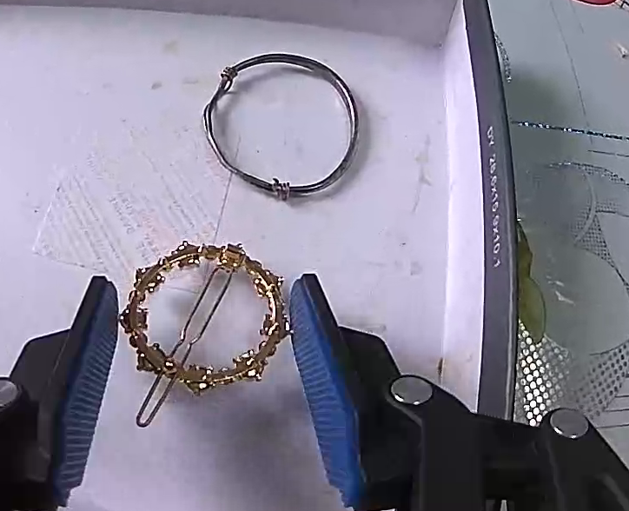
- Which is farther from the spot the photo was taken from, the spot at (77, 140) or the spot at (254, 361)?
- the spot at (77, 140)
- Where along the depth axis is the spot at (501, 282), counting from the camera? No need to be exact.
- 108 millimetres
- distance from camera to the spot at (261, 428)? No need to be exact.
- 126 millimetres
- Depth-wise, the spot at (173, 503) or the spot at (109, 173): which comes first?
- the spot at (173, 503)
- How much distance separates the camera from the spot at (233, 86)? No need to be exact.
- 160 millimetres
